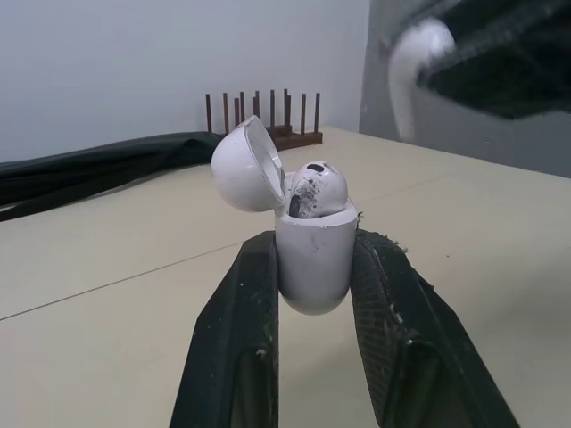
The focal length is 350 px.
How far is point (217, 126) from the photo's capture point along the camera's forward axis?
689 mm

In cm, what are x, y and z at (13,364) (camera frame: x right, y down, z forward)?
(-15.6, 8.6, 19.9)

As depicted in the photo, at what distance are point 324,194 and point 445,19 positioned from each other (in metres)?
0.051

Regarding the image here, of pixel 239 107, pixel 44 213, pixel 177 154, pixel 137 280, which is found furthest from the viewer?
pixel 239 107

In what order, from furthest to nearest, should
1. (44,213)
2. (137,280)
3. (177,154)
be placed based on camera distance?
(177,154)
(44,213)
(137,280)

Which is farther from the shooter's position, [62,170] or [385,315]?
[62,170]

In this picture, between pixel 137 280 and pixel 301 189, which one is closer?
pixel 301 189

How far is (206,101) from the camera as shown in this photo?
0.656m

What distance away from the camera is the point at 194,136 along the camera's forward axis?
1.840ft

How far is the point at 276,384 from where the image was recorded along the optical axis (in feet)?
0.208

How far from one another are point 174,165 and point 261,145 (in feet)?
1.617

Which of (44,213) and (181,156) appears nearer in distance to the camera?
(44,213)

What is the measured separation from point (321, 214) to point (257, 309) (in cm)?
2.8

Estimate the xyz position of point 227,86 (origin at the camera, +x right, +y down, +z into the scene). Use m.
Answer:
(-0.115, -0.247, 0.678)

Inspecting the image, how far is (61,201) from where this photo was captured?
423mm

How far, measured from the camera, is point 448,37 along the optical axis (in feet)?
0.262

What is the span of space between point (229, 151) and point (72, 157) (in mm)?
459

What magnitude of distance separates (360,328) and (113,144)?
53.0 cm

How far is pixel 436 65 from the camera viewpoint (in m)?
0.080

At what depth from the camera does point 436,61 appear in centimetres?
8.0

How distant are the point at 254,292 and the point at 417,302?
0.101 ft

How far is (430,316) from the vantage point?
0.063m

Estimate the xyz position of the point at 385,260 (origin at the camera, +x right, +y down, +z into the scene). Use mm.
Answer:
(21, 10, 75)
